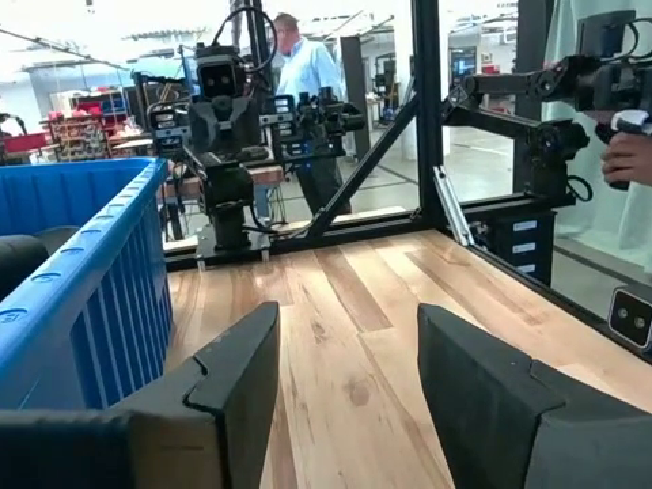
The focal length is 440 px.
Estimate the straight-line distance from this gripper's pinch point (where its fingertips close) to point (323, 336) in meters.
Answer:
0.385

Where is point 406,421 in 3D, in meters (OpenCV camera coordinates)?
(0.064, 0.140, 0.348)

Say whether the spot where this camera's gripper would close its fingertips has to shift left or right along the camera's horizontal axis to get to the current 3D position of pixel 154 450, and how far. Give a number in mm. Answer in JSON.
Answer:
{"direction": "left", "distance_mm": 22}

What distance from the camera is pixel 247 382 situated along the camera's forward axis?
0.226ft

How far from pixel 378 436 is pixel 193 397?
1.009ft

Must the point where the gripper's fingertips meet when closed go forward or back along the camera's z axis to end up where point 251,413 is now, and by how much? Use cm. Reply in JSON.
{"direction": "back", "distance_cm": 3.7}

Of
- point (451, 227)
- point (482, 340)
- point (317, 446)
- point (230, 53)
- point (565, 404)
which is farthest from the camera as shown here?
point (451, 227)

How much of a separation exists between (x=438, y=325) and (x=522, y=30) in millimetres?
3298

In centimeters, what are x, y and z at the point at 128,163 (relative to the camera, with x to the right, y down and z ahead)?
(-24.6, -10.0, 53.9)

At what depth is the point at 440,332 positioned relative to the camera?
0.090m

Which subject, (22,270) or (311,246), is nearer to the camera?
(22,270)

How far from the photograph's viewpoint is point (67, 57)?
4.047 m

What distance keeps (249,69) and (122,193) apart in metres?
0.326

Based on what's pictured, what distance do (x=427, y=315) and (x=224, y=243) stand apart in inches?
26.67

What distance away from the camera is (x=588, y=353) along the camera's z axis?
0.404m

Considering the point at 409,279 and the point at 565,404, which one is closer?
the point at 565,404

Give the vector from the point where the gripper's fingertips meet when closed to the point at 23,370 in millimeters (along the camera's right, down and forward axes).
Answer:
(-87, 13, 4)

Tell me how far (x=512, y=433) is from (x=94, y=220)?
23.2 cm

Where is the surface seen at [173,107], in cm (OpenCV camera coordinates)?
(-19.8, -17.6, 56.3)

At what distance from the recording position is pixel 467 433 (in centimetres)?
8.0

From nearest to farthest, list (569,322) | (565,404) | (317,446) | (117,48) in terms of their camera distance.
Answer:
(565,404) < (317,446) < (569,322) < (117,48)

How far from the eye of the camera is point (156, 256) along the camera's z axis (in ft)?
1.531

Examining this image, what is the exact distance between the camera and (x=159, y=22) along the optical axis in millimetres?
4030

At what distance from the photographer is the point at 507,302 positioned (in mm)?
513

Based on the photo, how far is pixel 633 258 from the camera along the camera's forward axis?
9.034ft

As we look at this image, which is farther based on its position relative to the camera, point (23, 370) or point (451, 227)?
point (451, 227)

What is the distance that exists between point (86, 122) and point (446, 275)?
399.9cm
